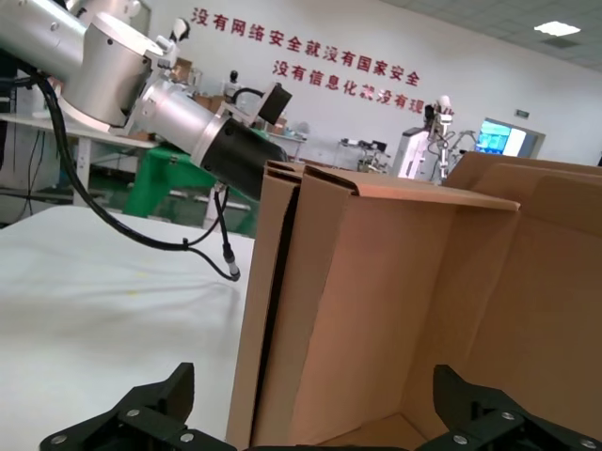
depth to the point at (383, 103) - 4991 mm.
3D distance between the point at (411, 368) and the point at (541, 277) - 140 mm.
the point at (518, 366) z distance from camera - 262 mm.
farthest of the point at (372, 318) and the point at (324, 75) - The point at (324, 75).
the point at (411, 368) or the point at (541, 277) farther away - The point at (411, 368).
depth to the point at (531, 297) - 260 mm.
